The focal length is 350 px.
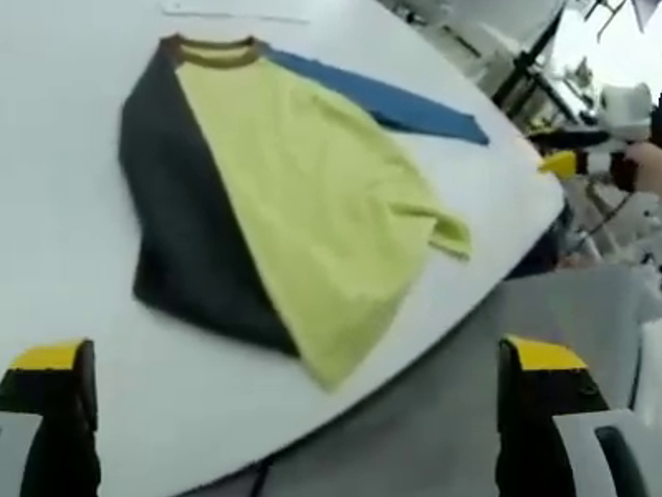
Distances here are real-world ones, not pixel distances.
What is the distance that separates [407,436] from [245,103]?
0.377 m

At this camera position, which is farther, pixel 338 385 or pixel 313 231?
pixel 313 231

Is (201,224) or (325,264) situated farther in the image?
(325,264)

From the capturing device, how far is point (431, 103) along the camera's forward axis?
1.912 ft

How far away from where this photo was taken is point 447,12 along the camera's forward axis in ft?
9.307

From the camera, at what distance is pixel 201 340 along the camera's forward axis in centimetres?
22.4

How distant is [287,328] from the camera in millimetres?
246

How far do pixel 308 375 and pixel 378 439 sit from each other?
0.085 meters

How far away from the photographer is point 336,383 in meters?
0.251

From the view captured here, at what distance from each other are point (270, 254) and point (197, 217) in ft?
0.202

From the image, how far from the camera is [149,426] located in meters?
0.179

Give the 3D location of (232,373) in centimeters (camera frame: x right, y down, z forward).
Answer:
(-6.4, 8.7, 22.3)

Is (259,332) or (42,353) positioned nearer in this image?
(42,353)

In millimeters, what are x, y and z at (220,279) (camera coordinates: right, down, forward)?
(-76, 22, 235)

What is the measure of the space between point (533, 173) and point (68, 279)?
0.783 metres

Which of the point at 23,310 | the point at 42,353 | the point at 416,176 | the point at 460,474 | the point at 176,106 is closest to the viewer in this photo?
the point at 42,353

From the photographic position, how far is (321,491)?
207mm

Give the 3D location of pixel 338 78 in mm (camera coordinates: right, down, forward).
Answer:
(15, -253, 484)

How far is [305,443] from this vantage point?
229 mm

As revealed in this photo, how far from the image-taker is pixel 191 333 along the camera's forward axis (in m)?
0.223

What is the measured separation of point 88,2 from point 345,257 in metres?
0.558

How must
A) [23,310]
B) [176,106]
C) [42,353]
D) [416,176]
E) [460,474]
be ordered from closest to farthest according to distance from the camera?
1. [42,353]
2. [23,310]
3. [460,474]
4. [176,106]
5. [416,176]

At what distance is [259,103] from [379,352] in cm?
29.5
